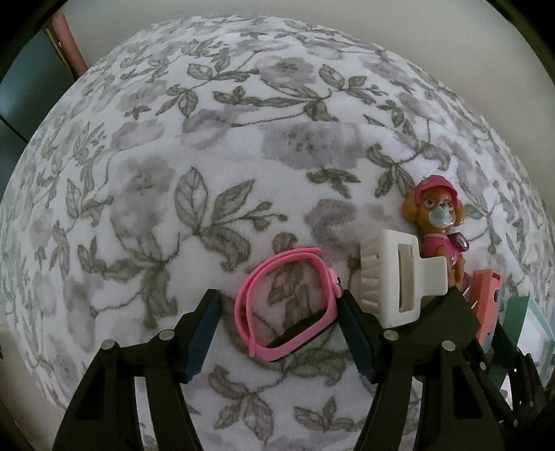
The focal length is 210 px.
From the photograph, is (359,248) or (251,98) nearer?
(359,248)

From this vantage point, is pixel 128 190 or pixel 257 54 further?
pixel 257 54

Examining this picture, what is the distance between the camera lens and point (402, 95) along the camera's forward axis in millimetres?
168

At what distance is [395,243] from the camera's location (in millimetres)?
100

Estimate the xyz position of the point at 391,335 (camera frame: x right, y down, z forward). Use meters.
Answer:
(0.045, 0.038, 0.069)

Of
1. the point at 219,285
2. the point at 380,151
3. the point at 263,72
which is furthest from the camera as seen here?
the point at 263,72

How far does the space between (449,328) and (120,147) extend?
0.29 m

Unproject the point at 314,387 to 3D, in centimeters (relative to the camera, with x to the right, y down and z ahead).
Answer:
(2.3, 9.2, 10.6)

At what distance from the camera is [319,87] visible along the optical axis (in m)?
0.17

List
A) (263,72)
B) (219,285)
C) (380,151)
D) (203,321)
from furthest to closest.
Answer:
1. (263,72)
2. (380,151)
3. (219,285)
4. (203,321)

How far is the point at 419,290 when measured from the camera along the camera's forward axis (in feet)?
0.33

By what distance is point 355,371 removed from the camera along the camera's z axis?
4.28 inches

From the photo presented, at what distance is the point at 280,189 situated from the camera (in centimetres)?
13.6

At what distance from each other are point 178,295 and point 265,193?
0.09 metres

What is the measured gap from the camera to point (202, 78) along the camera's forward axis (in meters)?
0.17

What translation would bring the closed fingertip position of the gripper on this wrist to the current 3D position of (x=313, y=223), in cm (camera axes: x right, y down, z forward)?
(2.3, -4.4, 0.1)

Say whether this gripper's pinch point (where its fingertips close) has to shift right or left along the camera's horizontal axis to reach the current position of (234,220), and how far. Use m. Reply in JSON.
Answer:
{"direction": "left", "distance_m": 0.026}

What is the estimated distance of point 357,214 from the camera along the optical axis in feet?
0.44

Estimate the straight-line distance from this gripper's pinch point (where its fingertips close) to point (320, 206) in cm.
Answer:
6.2

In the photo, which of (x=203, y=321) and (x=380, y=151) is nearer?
(x=203, y=321)

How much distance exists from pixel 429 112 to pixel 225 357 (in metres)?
0.30

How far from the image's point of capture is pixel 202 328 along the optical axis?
0.271 ft

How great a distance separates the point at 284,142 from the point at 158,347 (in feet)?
0.46

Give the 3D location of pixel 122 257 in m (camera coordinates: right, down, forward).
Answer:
(-0.110, 0.014, 0.123)

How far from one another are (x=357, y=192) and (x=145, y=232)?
0.488 ft

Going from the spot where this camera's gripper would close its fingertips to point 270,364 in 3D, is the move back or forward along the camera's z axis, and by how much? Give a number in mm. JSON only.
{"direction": "back", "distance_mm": 20}

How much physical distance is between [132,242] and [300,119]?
158 millimetres
